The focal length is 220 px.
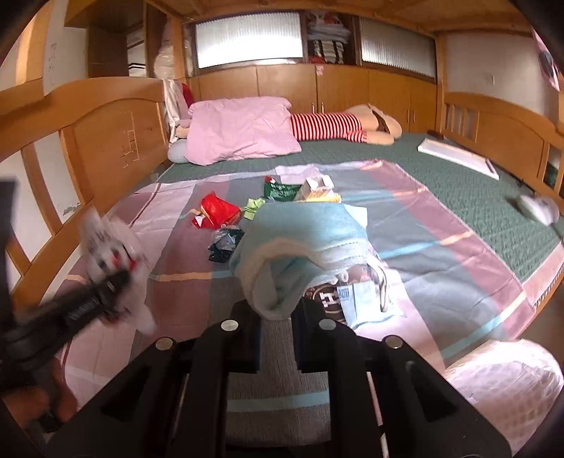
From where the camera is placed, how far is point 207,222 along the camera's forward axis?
430 millimetres

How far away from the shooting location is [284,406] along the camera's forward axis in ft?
0.556

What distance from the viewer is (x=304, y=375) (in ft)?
0.649

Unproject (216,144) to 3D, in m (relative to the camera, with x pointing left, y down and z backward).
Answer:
(0.256, -0.342, -0.812)

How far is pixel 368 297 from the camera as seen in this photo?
0.796 ft

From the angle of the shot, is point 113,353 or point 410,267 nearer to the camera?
point 113,353

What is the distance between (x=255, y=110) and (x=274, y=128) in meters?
0.153

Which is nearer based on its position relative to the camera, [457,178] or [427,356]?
[427,356]

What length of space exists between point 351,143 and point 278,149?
410mm

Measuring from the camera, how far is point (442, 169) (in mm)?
692

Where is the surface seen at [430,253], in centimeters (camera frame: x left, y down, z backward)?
(-27.8, 4.5, -32.8)

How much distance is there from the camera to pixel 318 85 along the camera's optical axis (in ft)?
3.866

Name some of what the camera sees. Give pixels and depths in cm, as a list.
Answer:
- striped plush doll (331,127): 100.9 cm
- green packet (282,190): 50.5 cm
- pale blue face mask (300,247): 7.5 cm
- dark crumpled wrapper (224,243): 35.0 cm
- red wrapper (217,210): 40.2 cm
- pink pillow (240,130): 84.3 cm

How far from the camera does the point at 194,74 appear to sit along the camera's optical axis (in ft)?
3.607

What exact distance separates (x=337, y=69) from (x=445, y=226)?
4.198ft

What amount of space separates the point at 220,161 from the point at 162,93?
53.6 cm

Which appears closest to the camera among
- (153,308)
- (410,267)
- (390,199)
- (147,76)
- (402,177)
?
(153,308)

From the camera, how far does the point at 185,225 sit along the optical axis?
18.11 inches
